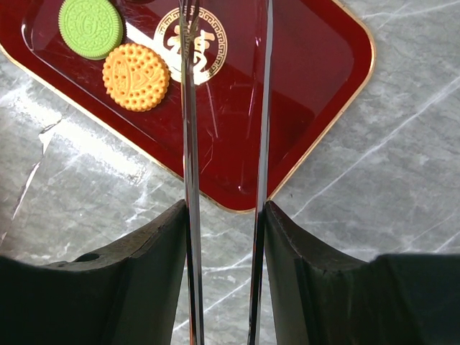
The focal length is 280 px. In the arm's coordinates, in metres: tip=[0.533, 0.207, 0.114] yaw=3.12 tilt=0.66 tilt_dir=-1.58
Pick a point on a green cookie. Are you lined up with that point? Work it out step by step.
Green cookie: at (90, 27)
Spot straight below the gripper: (230, 170)
Error right in the picture ≈ -0.099 m
Error up in the picture ≈ 0.108 m
Picture right, in the arm's axes = (cos(yaw), sin(yaw)) = (cos(3.12), sin(3.12)) = (-1.000, 0.022)
Picture up, in the arm's axes = (-sin(yaw), cos(yaw)) = (-0.022, -1.000)
Move = error right × picture right + error up × picture up = -0.099 × (-1.000, 0.022) + 0.108 × (-0.022, -1.000) = (0.097, -0.110) m
Target = tip + move = (0.533, 0.207) + (0.097, -0.110) = (0.630, 0.097) m
Length of the move = √(0.097² + (-0.110)²) = 0.147 m
Lined up (within 0.02 m)? 0.147 ≥ 0.02, so no
